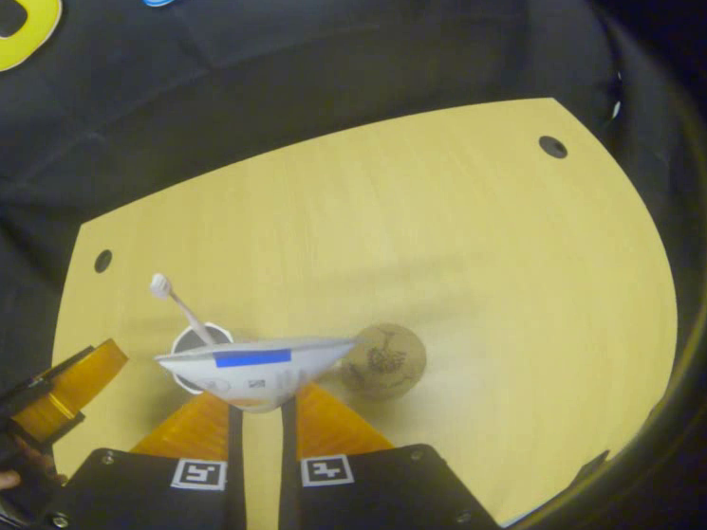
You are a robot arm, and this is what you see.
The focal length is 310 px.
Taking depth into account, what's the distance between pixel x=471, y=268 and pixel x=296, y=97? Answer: About 15.8 in
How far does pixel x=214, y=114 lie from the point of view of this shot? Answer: About 17.8 in
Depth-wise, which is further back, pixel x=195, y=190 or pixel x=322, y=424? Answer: Pixel x=195, y=190
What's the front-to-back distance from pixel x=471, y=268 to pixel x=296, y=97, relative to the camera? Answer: About 4.9 in
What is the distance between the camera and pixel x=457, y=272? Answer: About 12.9 in
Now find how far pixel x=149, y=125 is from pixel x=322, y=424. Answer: About 23.7 in
